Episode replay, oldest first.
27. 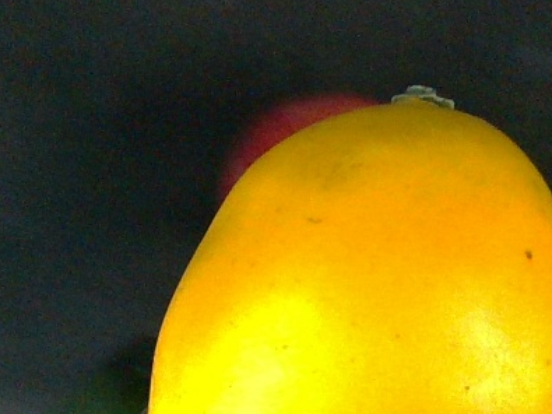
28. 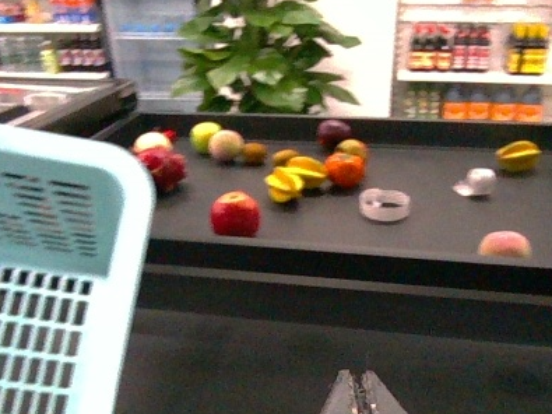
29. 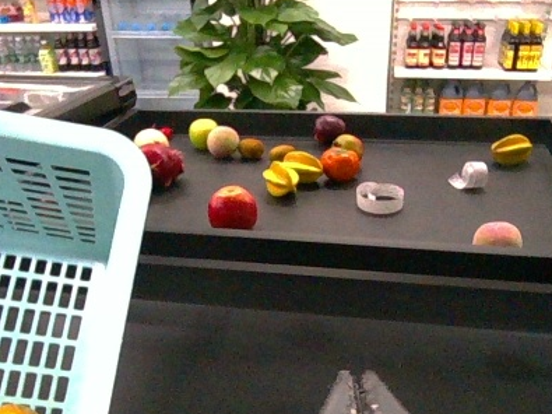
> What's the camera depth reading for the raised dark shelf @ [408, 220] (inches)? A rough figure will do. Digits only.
42
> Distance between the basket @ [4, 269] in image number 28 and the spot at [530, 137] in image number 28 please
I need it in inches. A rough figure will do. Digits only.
51
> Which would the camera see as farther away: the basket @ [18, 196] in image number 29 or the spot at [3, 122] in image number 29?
basket @ [18, 196] in image number 29
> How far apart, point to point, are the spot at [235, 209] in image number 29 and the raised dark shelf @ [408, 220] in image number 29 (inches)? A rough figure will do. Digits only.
13
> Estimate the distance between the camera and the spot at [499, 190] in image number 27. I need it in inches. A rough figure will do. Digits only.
3
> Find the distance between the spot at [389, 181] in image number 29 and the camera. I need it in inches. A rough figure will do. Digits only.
49
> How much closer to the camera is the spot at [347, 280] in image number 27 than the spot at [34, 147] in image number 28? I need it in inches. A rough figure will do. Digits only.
11
